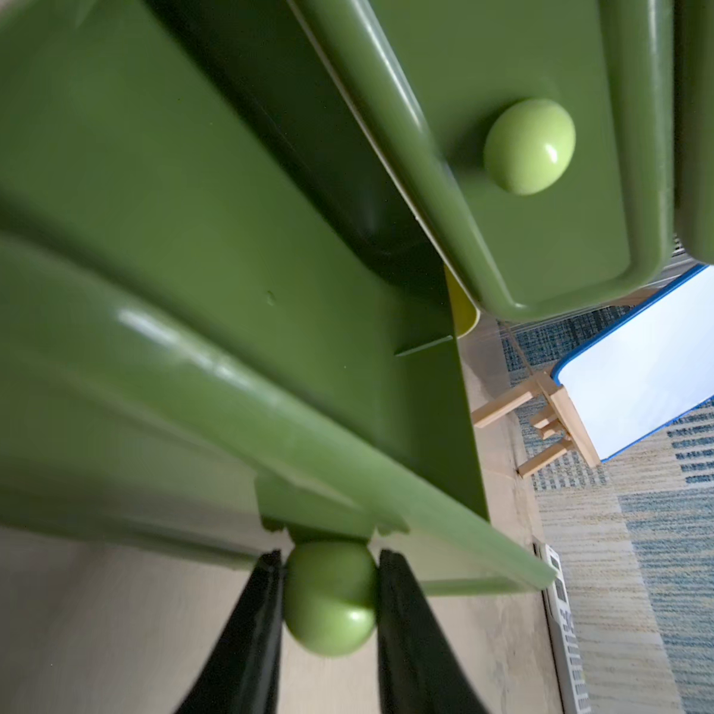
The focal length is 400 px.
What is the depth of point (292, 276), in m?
0.146
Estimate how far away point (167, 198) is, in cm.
10.4
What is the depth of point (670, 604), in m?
0.514
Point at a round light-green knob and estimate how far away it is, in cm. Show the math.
Pixel: (529, 147)
Edge pixels: (500, 116), (560, 176)
Size in pixels = √((560 - 500)² + (176 - 116)²) = 85 px
Actual size ≈ 2.1 cm
Distance = focal length × actual size / size in pixels = 400 × 2.1 / 85 = 9.9 cm
